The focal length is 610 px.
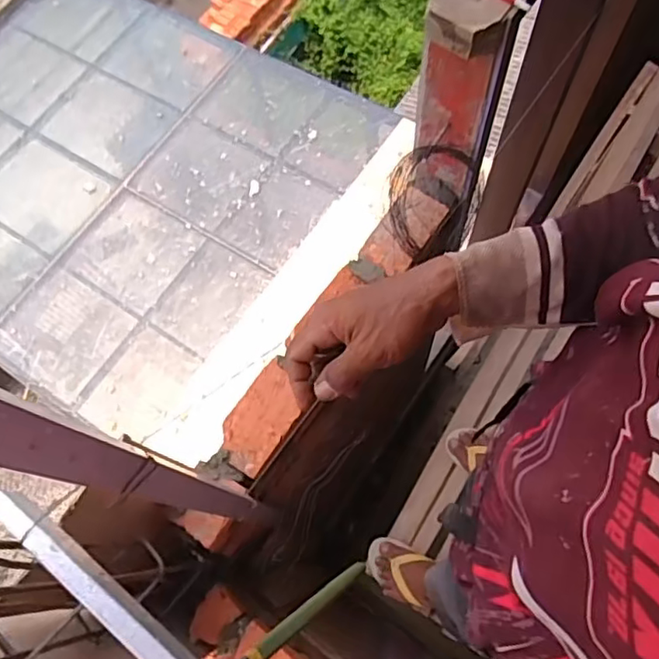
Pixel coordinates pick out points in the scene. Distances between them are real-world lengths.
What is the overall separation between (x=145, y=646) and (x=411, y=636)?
2.346 meters

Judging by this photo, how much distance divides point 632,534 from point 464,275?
0.773 ft

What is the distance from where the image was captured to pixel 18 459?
38.0 centimetres

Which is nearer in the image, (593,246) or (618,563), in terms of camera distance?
(618,563)

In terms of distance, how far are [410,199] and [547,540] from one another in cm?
101.6

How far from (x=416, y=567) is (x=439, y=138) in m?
0.935

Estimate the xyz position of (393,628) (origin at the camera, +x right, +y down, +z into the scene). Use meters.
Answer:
(0.280, 1.255, 2.518)

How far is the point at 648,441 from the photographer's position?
0.245 metres

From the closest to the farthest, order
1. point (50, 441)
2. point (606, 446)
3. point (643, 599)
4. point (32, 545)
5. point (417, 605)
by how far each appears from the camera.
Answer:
point (643, 599), point (606, 446), point (50, 441), point (32, 545), point (417, 605)

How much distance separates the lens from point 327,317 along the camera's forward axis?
45.7 centimetres

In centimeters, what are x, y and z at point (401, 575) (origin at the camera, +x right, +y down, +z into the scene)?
(17.1, 56.6, 138.0)

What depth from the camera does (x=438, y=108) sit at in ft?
3.610

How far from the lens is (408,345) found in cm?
43.9

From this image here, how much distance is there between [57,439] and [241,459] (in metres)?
0.720

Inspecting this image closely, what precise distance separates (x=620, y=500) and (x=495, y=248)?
23.2cm

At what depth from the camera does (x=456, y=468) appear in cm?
147.4

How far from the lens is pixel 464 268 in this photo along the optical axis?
0.437 meters

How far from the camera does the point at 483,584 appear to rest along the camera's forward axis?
44.9 cm

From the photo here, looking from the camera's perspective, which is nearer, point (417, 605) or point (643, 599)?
point (643, 599)

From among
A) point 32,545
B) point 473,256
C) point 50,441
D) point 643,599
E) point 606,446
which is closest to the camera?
point 643,599

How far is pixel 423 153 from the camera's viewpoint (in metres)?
1.134

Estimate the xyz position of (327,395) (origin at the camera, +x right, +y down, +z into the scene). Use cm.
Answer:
(0.1, 5.1, 46.7)

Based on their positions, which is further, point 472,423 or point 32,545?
point 472,423
